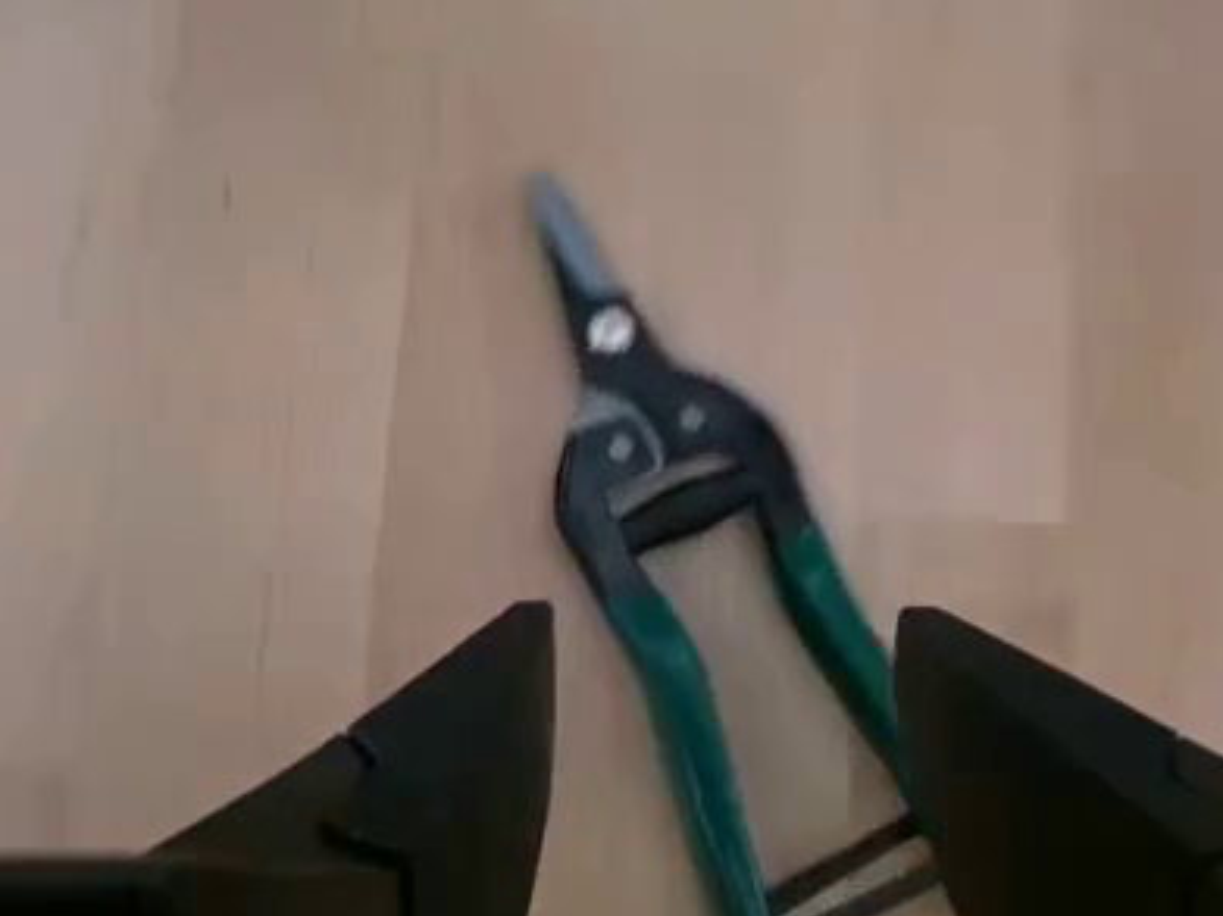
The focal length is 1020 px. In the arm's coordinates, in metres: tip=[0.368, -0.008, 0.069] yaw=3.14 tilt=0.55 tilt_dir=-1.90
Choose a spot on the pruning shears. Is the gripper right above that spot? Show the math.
Pruning shears: at (680, 689)
Spot straight below the gripper: (616, 651)
Gap right in the image ≈ 0.012 m
Gap up in the image ≈ -0.007 m
Image right, in the arm's axes = (cos(yaw), sin(yaw)) = (cos(3.14), sin(3.14)) = (-1.000, 0.002)
Image up, in the arm's axes = (-sin(yaw), cos(yaw)) = (-0.002, -1.000)
Move = gap right · image right + gap up · image up = 0.012 · (-1.000, 0.002) + (-0.007) · (-0.002, -1.000) = (-0.012, 0.007) m
Target = tip + move = (0.368, -0.008) + (-0.012, 0.007) = (0.356, -0.001) m
Distance to move = √((-0.012)² + 0.007²) = 0.014 m
Lined up (within 0.02 m)? 0.014 < 0.02, so yes
